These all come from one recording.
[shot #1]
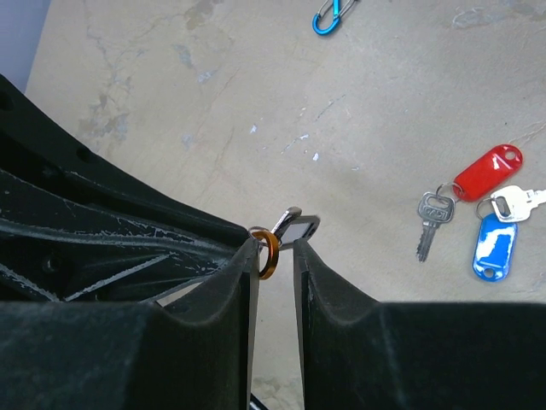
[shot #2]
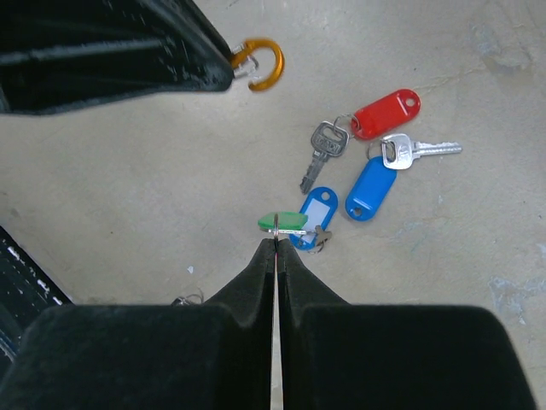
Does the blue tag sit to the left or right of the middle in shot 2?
Right
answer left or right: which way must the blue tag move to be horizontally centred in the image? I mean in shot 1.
Left
